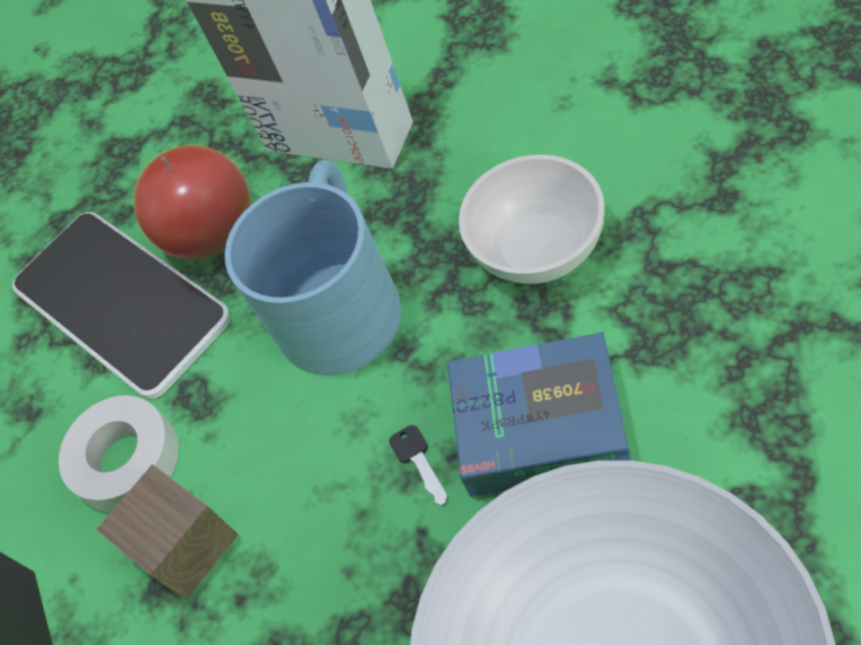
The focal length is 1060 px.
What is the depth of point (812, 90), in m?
0.646
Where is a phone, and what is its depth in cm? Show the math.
Position in the image: (122, 304)
Edge pixels: (83, 348), (157, 257)
Span in the image = √((157 − 83)² + (348 − 257)²) = 117 px
Real span ≈ 7.4 cm
Depth = focal length × real span ÷ span in the image = 1060 × 7.4 ÷ 117 = 67.0 cm
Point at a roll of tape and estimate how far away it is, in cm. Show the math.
Position in the image: (101, 434)
Edge pixels: (64, 481), (166, 419)
Span in the image = √((166 − 64)² + (481 − 419)²) = 119 px
Real span ≈ 6.6 cm
Depth = focal length × real span ÷ span in the image = 1060 × 6.6 ÷ 119 = 58.8 cm
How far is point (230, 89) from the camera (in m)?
0.760
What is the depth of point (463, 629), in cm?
50.4
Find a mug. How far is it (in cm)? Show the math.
Position in the image: (303, 259)
Edge pixels: (267, 194), (370, 361)
Span in the image = √((370 − 267)² + (361 − 194)²) = 196 px
Real span ≈ 11.1 cm
Depth = focal length × real span ÷ span in the image = 1060 × 11.1 ÷ 196 = 60.0 cm
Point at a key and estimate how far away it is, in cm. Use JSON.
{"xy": [414, 454], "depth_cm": 57.6}
